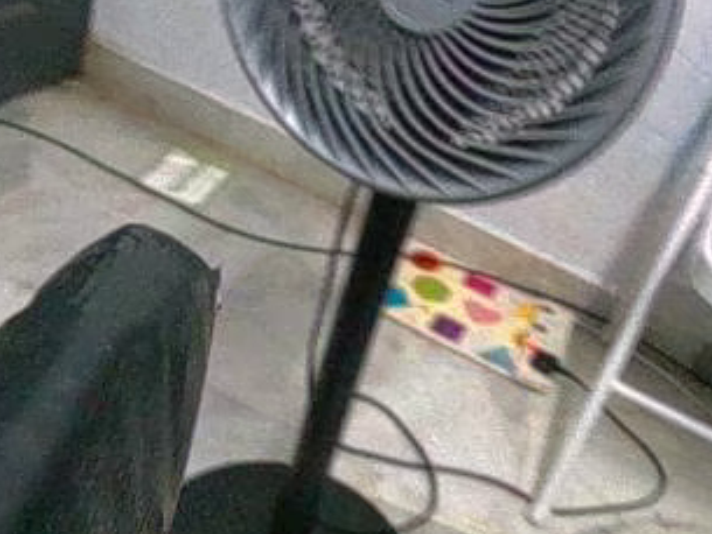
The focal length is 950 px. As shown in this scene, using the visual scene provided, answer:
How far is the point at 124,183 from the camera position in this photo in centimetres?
140.1

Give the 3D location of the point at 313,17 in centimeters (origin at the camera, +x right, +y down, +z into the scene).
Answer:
(-2.4, -14.5, 55.8)

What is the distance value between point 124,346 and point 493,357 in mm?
1238

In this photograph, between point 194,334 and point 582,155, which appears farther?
point 582,155

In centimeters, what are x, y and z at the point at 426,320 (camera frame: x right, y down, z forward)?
(9.8, 7.6, 132.7)

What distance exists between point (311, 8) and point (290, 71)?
39mm

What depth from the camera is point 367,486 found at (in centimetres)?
108.0

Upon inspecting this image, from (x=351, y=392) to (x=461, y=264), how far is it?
0.676 meters

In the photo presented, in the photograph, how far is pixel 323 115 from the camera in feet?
1.861

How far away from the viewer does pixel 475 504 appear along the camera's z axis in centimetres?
109.2

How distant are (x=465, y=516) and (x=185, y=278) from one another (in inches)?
40.69

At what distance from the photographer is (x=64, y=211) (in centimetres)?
131.9

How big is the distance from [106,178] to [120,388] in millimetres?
1375

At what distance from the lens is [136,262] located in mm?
88

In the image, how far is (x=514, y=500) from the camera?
1111 millimetres

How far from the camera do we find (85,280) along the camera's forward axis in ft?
0.274

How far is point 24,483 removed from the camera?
2.52 inches

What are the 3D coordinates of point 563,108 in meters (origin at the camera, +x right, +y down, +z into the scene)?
(0.114, -0.087, 0.514)

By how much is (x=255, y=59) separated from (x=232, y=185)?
35.67 inches
